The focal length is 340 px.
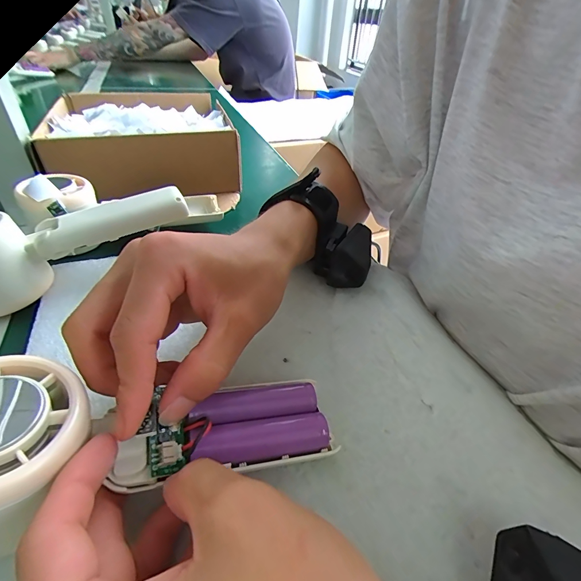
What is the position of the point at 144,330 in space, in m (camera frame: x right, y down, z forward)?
(-0.058, 0.016, 0.134)

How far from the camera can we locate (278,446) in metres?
0.16

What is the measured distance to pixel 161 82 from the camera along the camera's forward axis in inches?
52.28

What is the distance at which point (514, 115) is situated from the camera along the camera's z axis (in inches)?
6.42

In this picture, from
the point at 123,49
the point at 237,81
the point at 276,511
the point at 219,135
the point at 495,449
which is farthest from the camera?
the point at 237,81

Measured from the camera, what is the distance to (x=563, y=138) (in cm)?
14.4

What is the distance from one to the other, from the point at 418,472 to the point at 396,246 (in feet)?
0.60

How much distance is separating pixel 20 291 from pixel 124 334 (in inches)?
6.24

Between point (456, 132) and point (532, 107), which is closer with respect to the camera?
point (532, 107)

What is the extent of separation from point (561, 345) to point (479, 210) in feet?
0.24

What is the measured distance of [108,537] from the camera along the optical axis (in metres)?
0.12

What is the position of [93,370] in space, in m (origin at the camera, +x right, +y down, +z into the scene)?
(-0.084, 0.034, 0.144)

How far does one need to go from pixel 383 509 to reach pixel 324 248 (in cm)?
17.2

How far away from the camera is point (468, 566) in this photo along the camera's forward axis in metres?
0.14

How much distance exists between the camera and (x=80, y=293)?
0.819ft

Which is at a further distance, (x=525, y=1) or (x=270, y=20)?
(x=270, y=20)

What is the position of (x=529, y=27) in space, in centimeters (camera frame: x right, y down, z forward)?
(10.9, -12.1, 15.4)

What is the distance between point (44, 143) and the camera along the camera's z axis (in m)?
0.31

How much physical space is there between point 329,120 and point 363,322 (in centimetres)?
149.6

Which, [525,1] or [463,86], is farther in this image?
[463,86]

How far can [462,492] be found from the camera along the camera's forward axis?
157 millimetres

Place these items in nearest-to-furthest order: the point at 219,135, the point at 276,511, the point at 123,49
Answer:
the point at 276,511
the point at 219,135
the point at 123,49

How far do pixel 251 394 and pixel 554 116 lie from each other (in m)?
0.19
